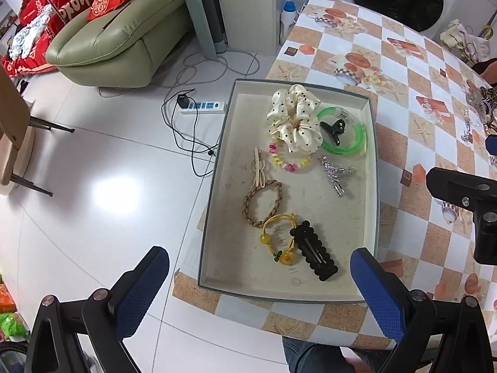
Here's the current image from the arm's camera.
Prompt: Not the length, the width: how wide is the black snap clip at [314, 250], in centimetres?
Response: Probably around 2.8 centimetres.

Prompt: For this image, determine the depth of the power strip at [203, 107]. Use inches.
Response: Roughly 38.0 inches from the viewpoint.

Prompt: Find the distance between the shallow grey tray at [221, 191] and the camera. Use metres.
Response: Around 0.294 metres.

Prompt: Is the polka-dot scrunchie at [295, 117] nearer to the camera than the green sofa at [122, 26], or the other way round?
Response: The polka-dot scrunchie.

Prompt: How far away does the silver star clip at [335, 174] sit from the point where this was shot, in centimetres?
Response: That's 28.4 centimetres.

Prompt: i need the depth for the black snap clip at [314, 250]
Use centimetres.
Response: Looks like 26.2 centimetres.

